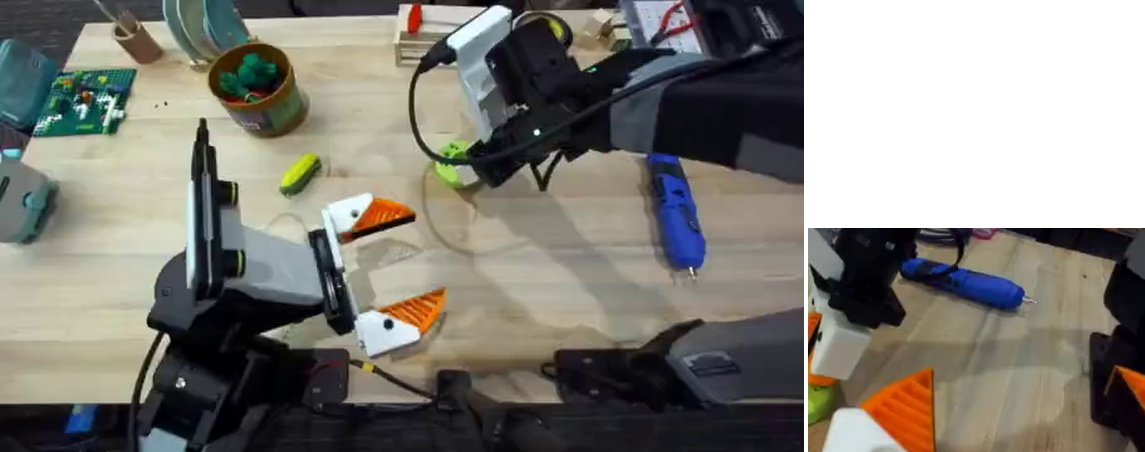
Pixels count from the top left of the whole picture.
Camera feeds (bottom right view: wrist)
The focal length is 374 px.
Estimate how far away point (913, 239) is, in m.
0.301
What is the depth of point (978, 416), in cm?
40.1
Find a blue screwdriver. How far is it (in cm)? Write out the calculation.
Pixel: (963, 283)
Edges: (959, 297), (966, 269)
Size in the image = sqrt((966 - 959)^2 + (297 - 269)^2) = 29 px
True size ≈ 4.5 cm
Depth = focal length * true size / size in the image = 374 * 4.5 / 29 = 58.0 cm
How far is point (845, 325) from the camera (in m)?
0.301
